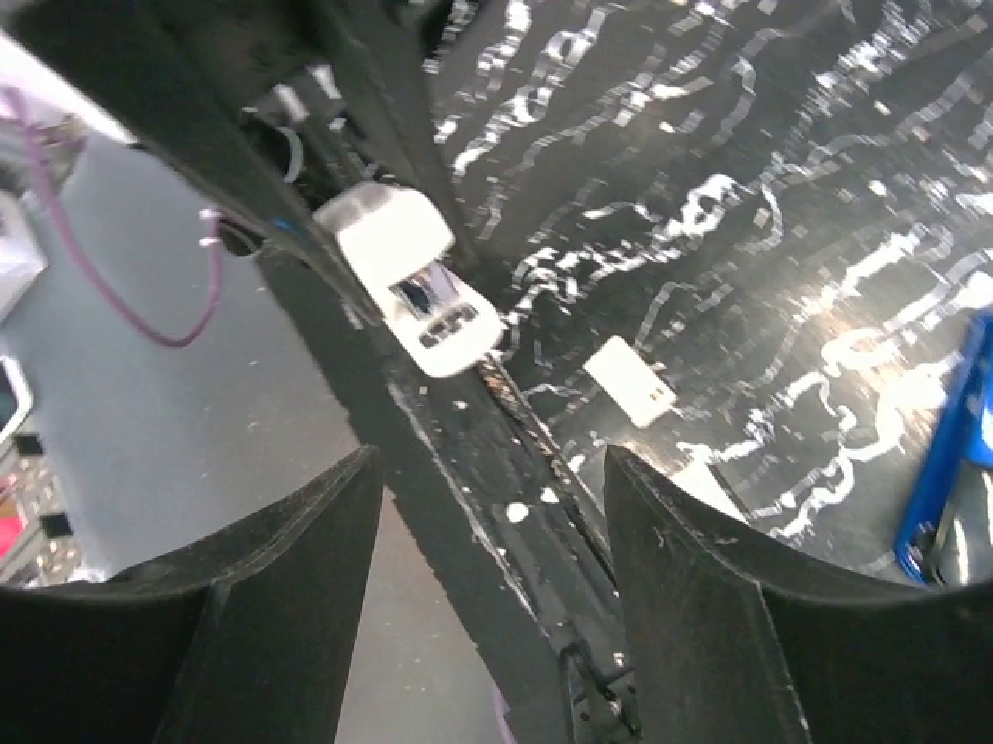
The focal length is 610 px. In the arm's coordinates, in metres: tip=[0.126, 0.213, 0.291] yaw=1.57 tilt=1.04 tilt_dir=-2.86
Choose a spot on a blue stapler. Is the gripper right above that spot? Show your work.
Blue stapler: pixel (942, 546)
Where the gripper would land: (677, 450)
Gap right in the image: about 0.132 m
Gap up in the image: about -0.045 m
Image right, in the arm's axes = (cos(yaw), sin(yaw)) = (cos(1.57), sin(1.57)) = (0.001, 1.000)
Image up, in the arm's axes = (-sin(yaw), cos(yaw)) = (-1.000, 0.001)
Move = gap right * image right + gap up * image up = 0.132 * (0.001, 1.000) + (-0.045) * (-1.000, 0.001) = (0.045, 0.132) m
New position = tip + move = (0.126, 0.213) + (0.045, 0.132) = (0.171, 0.345) m
Distance to move = sqrt(0.045^2 + 0.132^2) = 0.139 m
Lined up (within 0.02 m)? 0.139 >= 0.02, so no
